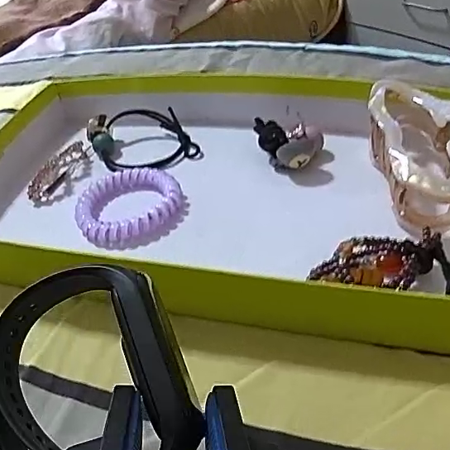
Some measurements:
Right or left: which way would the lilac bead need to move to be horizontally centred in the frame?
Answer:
right
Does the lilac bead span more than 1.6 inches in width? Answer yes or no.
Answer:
yes
